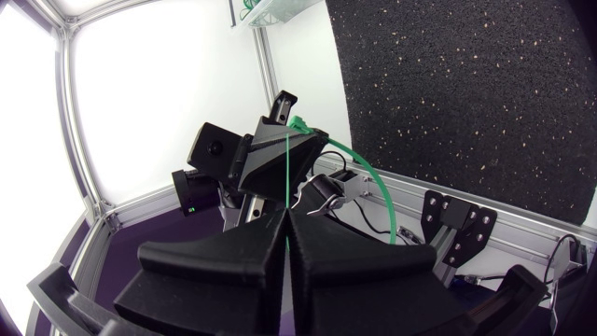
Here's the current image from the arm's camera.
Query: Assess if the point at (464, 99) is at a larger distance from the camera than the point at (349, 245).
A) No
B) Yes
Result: B
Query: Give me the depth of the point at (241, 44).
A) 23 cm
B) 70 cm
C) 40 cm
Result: B
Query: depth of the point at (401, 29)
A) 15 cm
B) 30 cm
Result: B
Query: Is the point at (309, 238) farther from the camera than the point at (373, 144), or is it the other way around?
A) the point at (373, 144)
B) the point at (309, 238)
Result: A
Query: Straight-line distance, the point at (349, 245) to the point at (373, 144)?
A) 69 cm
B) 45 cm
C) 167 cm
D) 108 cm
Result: B
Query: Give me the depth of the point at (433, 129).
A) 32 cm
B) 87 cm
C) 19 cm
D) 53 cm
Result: A
